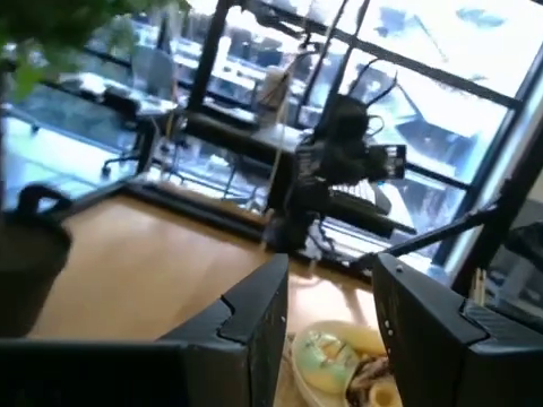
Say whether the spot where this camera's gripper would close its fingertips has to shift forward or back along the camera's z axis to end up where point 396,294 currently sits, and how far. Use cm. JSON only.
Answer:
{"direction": "back", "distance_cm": 2.2}

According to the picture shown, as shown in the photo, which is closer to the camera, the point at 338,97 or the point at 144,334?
the point at 144,334

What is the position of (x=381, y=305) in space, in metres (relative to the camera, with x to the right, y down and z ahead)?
(0.030, 0.028, 0.099)

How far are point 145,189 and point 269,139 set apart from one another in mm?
414

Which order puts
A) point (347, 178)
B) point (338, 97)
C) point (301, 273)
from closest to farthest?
point (347, 178)
point (338, 97)
point (301, 273)

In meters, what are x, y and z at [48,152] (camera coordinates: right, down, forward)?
(-1.335, -0.308, 2.290)

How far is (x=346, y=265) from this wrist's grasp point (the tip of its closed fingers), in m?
0.641

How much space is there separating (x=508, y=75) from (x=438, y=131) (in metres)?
0.573

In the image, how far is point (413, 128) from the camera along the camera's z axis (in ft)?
8.477

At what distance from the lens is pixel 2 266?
0.328 meters

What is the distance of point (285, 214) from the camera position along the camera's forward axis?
0.754 meters

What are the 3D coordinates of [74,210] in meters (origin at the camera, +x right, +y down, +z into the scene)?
(-0.331, 0.013, 0.640)

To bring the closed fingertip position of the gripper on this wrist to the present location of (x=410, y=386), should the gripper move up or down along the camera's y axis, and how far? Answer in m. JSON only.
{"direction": "down", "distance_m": 0.021}

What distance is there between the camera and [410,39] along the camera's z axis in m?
2.447

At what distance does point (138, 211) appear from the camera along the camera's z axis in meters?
0.717

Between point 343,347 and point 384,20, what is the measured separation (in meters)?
2.568

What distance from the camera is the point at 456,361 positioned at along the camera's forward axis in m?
0.059

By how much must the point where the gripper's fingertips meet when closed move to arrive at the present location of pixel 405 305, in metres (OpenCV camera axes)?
(0.012, 0.003, -0.028)

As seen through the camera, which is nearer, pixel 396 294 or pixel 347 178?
pixel 396 294

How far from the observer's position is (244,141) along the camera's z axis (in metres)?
1.058

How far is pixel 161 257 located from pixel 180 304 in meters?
0.120

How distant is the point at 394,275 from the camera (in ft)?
0.286

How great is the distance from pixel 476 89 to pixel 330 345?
101.56 inches

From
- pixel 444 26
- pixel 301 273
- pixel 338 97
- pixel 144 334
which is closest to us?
pixel 144 334

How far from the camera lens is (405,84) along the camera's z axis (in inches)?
99.55

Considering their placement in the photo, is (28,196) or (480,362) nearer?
(480,362)

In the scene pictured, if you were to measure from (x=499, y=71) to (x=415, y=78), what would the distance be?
1.809ft
